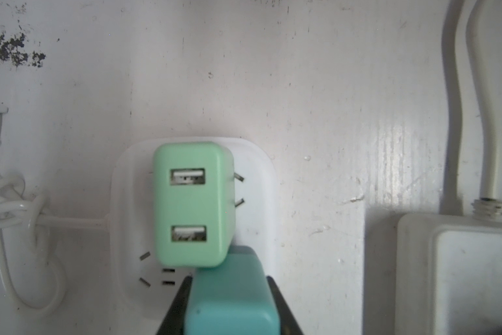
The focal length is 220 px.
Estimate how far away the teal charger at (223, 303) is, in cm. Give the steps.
Real span ≈ 2.5 cm
Endpoints: (188, 303), (274, 303)
Apparent span = 274 - 188 = 86 px
Distance = focal length × real span / apparent span = 220 × 2.5 / 86 = 6.4 cm
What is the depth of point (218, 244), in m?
0.075
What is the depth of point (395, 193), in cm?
13.6
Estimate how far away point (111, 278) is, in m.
0.161
